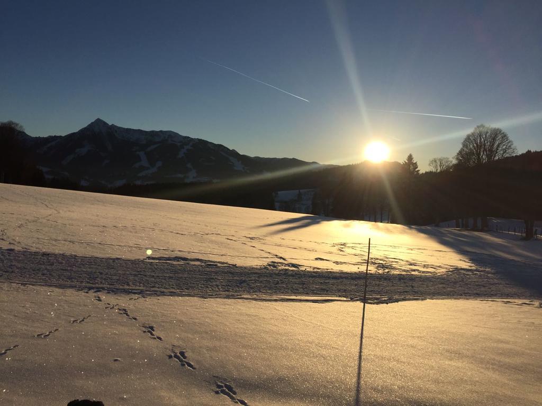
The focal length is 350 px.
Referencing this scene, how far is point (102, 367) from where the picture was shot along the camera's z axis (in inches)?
119

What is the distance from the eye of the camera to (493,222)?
4838 cm

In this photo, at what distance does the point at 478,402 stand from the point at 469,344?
1531 mm

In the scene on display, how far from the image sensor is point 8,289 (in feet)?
15.4

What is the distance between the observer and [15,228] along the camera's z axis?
8.30 m

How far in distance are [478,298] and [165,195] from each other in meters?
62.4

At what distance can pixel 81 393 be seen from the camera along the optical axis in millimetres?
2617

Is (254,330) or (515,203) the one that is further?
(515,203)

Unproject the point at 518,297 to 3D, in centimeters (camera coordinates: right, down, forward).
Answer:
(551, 210, 779)

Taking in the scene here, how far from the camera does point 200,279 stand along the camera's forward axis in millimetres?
6598

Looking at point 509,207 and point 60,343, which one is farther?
point 509,207

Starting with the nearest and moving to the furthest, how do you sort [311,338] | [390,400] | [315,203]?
1. [390,400]
2. [311,338]
3. [315,203]

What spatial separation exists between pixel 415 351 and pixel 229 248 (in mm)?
6645

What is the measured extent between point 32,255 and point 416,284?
26.6 ft

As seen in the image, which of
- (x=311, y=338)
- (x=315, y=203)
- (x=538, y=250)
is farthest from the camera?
(x=315, y=203)

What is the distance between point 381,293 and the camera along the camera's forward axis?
281 inches

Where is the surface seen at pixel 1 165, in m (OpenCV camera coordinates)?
(-33.07, -4.59, 43.00)

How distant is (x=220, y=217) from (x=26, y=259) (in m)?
13.8

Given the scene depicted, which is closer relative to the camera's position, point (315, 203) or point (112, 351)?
point (112, 351)

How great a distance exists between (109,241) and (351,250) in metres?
7.85

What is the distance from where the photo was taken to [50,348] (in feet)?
10.5

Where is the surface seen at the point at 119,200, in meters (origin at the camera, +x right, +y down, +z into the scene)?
(-9.52, -0.18, 21.97)

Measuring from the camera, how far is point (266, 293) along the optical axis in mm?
6195
